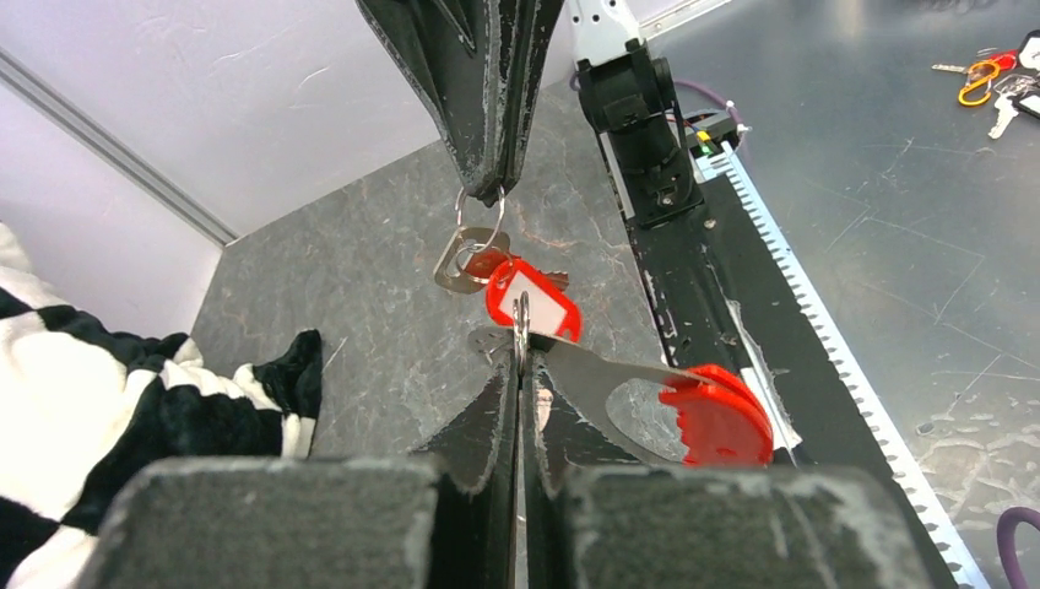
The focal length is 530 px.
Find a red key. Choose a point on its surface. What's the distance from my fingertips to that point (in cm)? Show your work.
Where the fingertips would meet: pixel (521, 362), depth ≈ 14.9 cm
Red key: pixel (724, 420), depth ≈ 15.1 cm
Ahead = object depth − fingertip depth = 15.1 − 14.9 = 0.2 cm
Right of the fingertips ≈ 5.8 cm
Down from the fingertips ≈ 1.7 cm
Total distance = √(ahead² + right² + down²) = √(0.2² + 5.8² + 1.7²) = 6.0 cm
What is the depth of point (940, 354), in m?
0.368
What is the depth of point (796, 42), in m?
0.619
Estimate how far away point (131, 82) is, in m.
0.788
